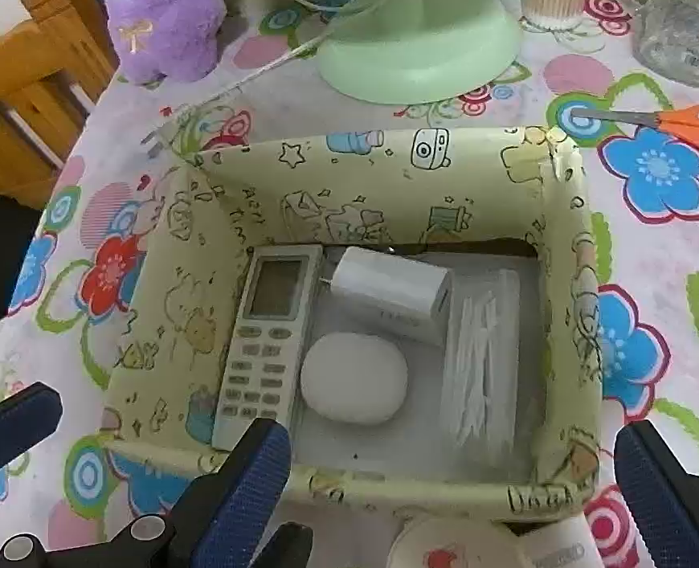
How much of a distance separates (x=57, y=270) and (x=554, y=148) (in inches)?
15.69

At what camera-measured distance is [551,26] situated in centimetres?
36.7

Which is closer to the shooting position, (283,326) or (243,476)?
(243,476)

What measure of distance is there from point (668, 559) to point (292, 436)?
8.17 inches

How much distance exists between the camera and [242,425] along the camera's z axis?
0.250 m

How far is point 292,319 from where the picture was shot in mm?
268

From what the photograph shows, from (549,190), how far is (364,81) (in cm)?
21.1

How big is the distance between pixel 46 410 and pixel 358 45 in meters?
0.347

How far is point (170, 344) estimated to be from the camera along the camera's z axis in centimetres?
23.0

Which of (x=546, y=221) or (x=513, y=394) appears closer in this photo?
(x=513, y=394)

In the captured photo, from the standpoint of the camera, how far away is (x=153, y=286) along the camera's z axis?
22.2cm

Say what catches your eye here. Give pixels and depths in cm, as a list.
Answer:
- fabric bin (374, 165): 22.8 cm

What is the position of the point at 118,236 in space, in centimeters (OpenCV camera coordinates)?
(-19.3, -3.9, 37.8)

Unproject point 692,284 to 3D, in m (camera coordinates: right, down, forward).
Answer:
(0.204, -0.001, 0.245)

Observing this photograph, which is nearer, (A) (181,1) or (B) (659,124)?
(B) (659,124)

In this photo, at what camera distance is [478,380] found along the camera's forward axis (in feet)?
0.690

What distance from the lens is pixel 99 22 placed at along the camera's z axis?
47.0 cm

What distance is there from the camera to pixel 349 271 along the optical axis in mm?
248
